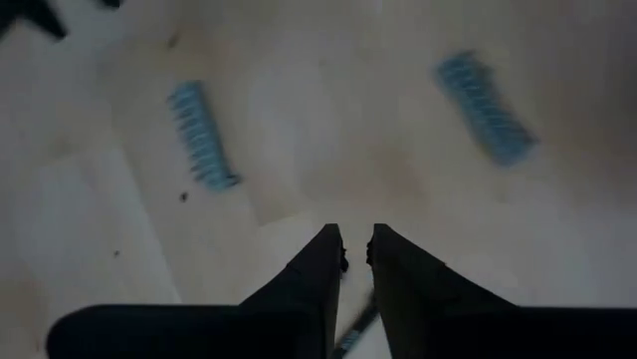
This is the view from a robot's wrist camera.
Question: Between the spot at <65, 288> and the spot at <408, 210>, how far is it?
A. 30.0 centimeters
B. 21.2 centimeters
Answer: A

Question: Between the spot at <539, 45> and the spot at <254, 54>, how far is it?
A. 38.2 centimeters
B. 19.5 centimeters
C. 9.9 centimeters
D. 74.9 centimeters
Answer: B

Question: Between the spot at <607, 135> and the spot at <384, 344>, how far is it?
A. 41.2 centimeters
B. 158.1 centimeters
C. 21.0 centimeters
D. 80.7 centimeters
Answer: C

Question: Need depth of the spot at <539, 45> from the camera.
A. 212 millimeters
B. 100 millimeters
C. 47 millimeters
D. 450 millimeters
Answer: A

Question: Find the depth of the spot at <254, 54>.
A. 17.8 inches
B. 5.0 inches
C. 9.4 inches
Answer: C

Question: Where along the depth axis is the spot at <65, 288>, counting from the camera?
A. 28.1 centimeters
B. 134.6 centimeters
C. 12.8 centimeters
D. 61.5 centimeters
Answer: A

